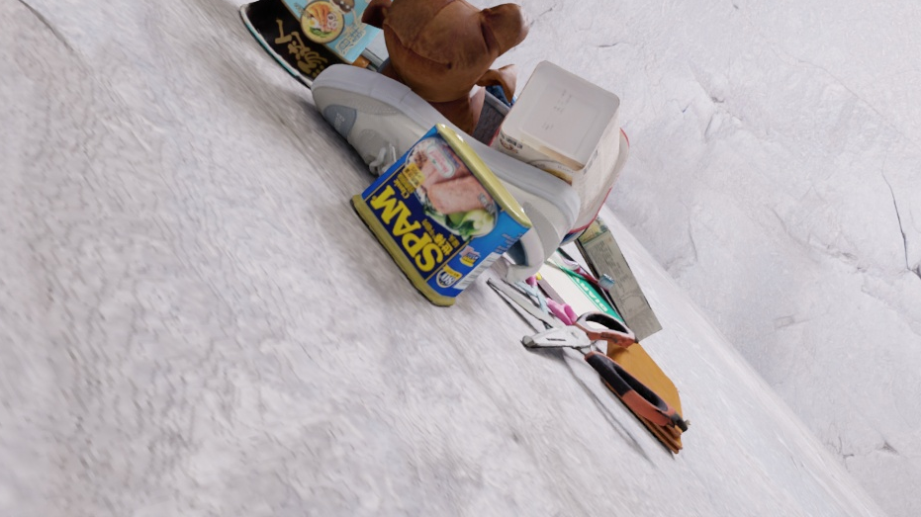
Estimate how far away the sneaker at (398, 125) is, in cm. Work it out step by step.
Opposite edges: (330, 66), (555, 250)
True size across the view ≈ 23.4 cm
Size in pixels = √((555 − 330)² + (250 − 66)²) = 291 px
Focal length ≈ 910 px
Distance = focal length × true size / size in pixels = 910 × 23.4 / 291 = 73.2 cm
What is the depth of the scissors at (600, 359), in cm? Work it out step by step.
Opposite edges: (489, 281), (680, 408)
True size across the view ≈ 20.7 cm
Size in pixels = √((680 − 489)² + (408 − 281)²) = 229 px
Distance = focal length × true size / size in pixels = 910 × 20.7 / 229 = 82.3 cm
